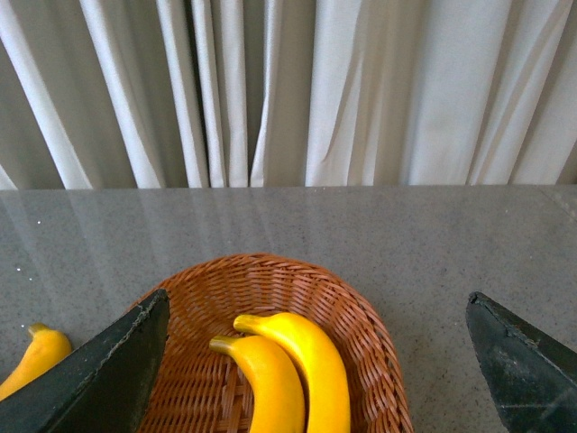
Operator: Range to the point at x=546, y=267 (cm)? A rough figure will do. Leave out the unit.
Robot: 46
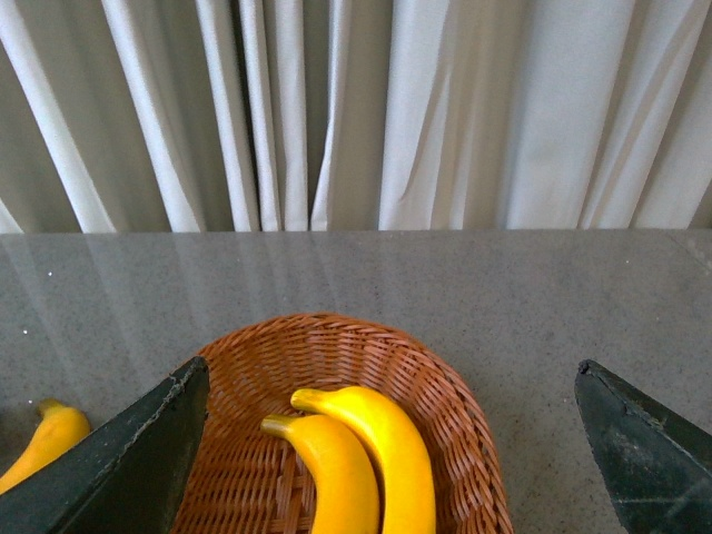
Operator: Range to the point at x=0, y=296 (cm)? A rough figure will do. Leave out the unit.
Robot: 54
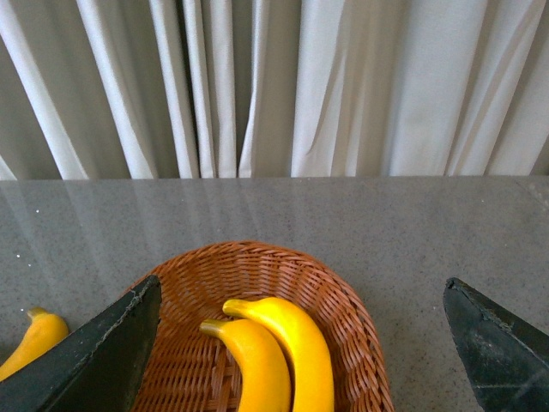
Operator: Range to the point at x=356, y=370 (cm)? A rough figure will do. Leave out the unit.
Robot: 27
